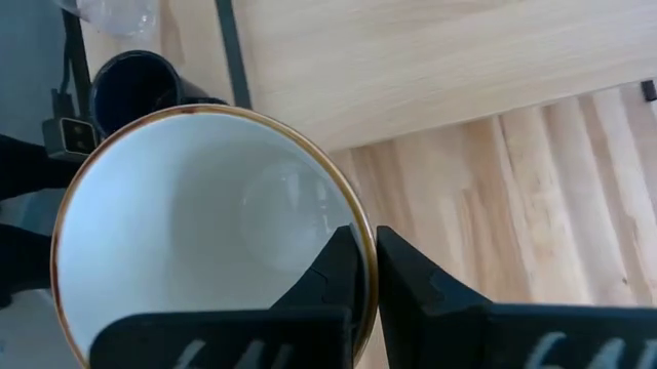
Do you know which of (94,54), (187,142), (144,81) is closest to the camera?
(187,142)

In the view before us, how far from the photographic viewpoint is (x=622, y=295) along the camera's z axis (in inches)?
14.57

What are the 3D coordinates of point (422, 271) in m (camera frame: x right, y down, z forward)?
(0.020, 0.019, 0.074)

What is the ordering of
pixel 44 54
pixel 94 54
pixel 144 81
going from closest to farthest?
pixel 144 81
pixel 94 54
pixel 44 54

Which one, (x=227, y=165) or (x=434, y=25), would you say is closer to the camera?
(x=227, y=165)

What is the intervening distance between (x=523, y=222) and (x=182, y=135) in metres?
0.39

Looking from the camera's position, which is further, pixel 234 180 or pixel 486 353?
pixel 234 180

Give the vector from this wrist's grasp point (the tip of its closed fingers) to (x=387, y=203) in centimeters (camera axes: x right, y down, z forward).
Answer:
(5.3, 0.2, 28.9)

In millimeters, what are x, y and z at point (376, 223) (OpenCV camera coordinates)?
(50, 45, 398)

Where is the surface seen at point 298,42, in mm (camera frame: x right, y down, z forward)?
(-28, -114, 263)

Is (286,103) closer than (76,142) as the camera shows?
Yes

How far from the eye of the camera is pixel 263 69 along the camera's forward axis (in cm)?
26.5

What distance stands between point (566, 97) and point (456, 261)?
8.42 inches

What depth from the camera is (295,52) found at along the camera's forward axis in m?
0.26

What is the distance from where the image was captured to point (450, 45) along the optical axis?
0.822 ft

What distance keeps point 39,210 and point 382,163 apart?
144.9cm

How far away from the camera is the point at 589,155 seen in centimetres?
37.9

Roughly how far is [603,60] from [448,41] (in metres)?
0.11

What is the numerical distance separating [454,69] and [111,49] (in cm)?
43.8

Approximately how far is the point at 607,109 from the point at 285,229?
425mm

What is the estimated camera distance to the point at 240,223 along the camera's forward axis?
5.61 inches

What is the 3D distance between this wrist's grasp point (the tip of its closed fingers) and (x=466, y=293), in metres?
0.05

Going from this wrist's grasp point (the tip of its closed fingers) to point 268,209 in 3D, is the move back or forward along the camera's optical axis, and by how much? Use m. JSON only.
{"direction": "forward", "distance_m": 0.030}

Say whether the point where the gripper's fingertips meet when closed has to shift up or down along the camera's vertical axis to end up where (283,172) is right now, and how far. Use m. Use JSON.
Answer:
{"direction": "up", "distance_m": 0.024}

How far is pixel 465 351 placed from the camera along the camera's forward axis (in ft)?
0.14

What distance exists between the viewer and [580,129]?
1.251 feet

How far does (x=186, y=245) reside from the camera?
0.14 meters
